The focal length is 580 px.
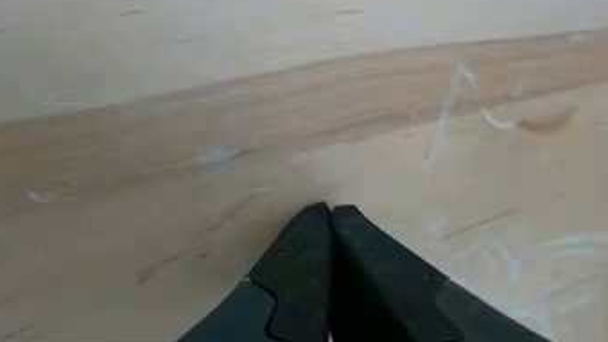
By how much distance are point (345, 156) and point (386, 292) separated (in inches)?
1.73

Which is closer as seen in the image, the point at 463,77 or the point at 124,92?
the point at 124,92

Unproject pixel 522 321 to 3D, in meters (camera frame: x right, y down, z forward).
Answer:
(0.049, 0.034, 0.139)

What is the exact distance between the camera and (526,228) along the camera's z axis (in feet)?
0.450

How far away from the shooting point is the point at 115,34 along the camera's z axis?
0.088m

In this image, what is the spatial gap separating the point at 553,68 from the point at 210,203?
8.7cm

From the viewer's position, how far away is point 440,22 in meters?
0.120

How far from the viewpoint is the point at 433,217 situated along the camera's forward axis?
0.405ft

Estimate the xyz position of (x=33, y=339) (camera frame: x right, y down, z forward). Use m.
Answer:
(-0.042, 0.026, 0.087)

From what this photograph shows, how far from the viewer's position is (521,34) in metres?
0.131

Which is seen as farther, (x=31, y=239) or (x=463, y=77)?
(x=463, y=77)

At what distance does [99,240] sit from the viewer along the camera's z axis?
90 millimetres

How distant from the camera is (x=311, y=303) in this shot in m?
0.068

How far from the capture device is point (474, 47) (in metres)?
0.125

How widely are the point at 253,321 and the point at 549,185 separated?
9.9cm

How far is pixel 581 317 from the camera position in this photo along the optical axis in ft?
0.489

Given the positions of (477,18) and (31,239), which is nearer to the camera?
(31,239)

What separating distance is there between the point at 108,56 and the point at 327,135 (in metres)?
0.042

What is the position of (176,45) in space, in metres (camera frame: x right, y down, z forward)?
(-0.021, -0.021, 0.093)

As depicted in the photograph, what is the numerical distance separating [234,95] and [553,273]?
0.090 metres

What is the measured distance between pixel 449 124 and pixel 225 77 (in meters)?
0.051
